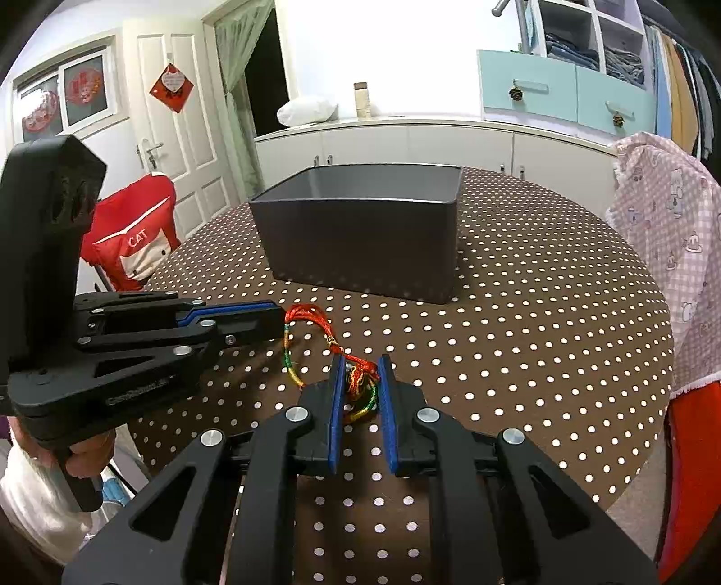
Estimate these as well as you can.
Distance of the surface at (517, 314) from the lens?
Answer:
6 inches
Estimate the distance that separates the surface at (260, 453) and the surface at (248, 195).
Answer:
101 inches
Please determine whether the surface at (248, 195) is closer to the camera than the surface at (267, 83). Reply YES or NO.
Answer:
NO
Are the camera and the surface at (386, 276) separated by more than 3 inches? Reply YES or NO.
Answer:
YES
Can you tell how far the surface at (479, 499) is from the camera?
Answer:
2 inches
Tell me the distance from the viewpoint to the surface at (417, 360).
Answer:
6 inches
